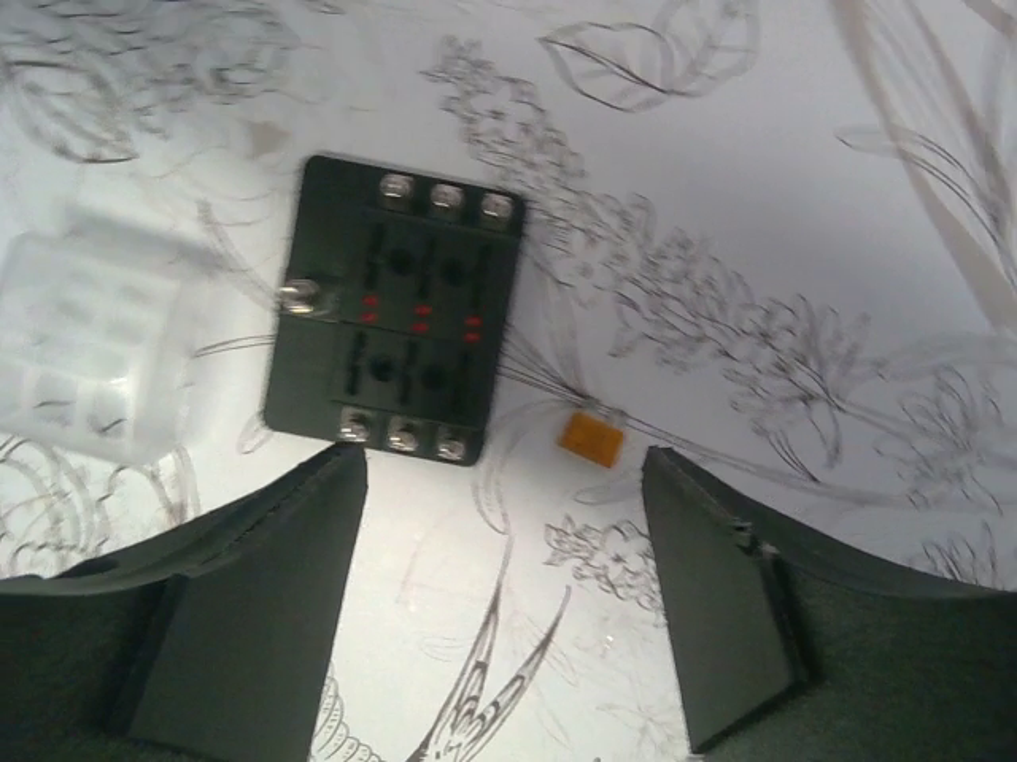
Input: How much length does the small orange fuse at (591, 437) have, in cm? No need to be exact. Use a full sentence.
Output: From one end to the other, the small orange fuse at (591, 437) is roughly 2 centimeters.
